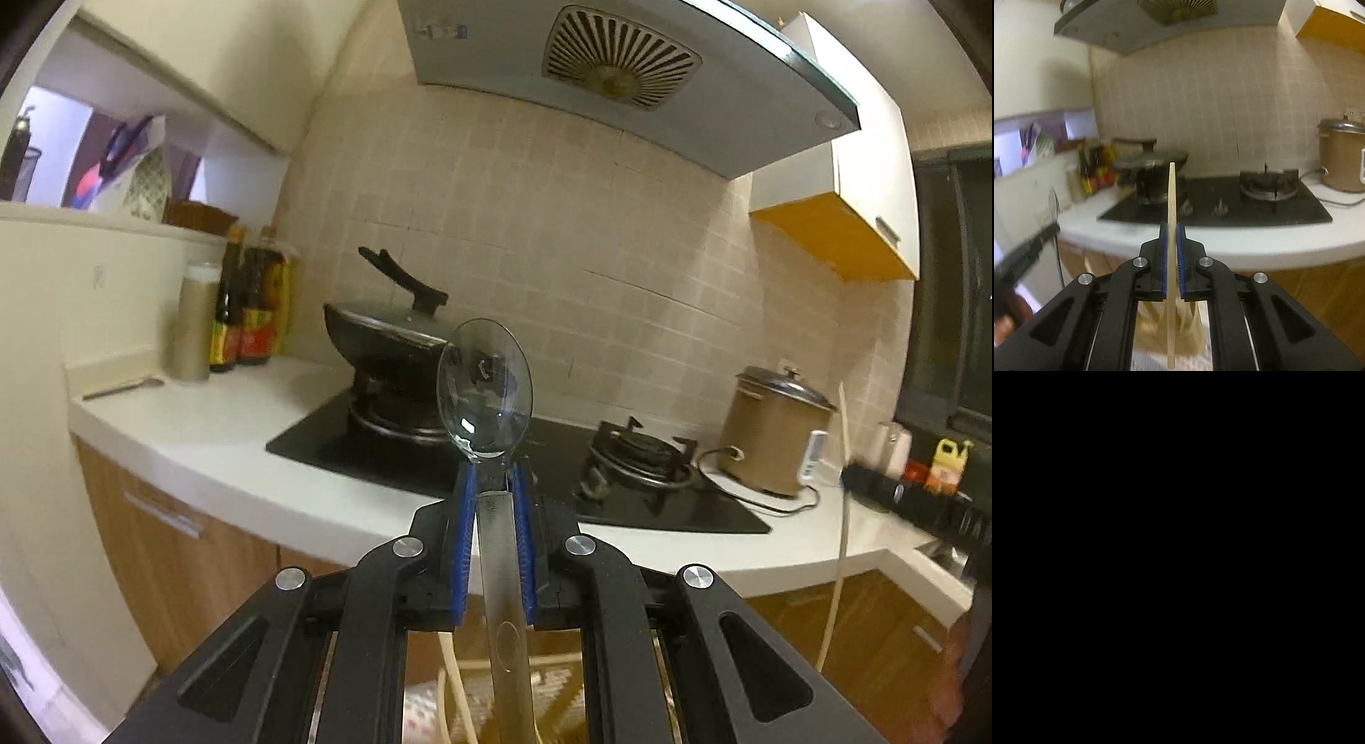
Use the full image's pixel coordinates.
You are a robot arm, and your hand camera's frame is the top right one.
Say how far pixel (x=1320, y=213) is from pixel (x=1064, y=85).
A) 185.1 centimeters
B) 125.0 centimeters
B
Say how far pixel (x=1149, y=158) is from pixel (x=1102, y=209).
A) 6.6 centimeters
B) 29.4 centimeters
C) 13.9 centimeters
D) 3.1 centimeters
B
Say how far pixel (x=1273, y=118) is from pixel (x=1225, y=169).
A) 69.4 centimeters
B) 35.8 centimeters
B
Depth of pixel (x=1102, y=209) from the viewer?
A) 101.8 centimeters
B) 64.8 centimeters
B
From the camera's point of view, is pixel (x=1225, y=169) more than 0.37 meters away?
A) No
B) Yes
B
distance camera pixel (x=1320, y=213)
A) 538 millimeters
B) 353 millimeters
B
